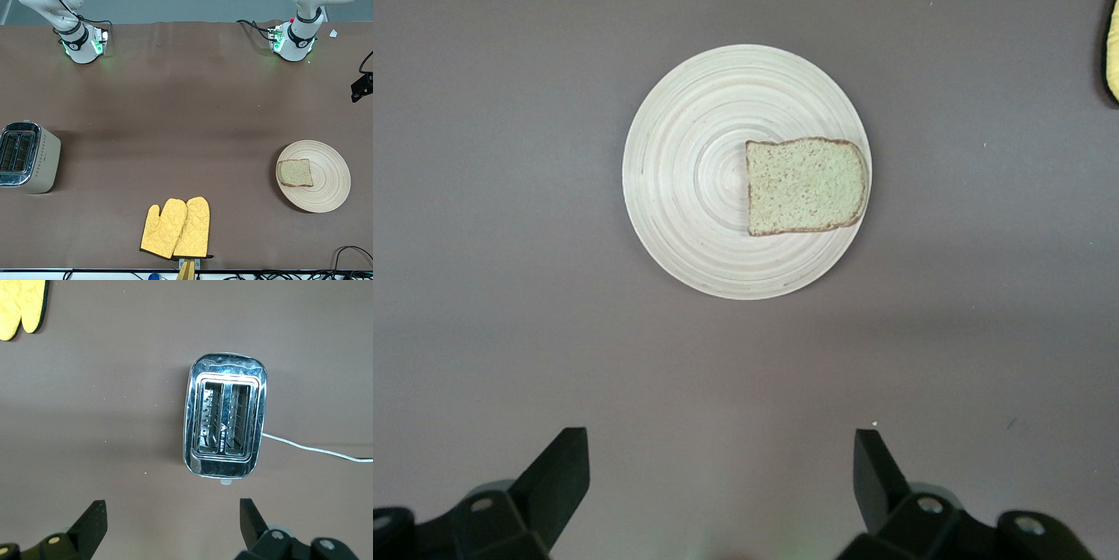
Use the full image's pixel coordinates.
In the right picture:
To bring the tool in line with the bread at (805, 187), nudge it right.
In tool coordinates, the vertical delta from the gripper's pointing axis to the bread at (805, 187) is 146 mm up.
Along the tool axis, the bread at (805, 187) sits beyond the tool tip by 393 mm.
